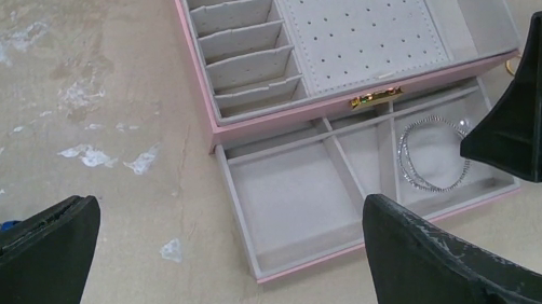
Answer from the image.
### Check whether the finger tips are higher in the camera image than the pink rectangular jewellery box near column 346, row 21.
No.

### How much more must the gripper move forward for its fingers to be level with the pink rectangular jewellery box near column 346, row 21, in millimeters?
Roughly 189 millimeters.

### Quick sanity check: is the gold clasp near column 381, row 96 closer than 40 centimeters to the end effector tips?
Yes.

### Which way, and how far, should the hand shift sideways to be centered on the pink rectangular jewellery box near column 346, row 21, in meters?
Just about 0.07 meters to the right.

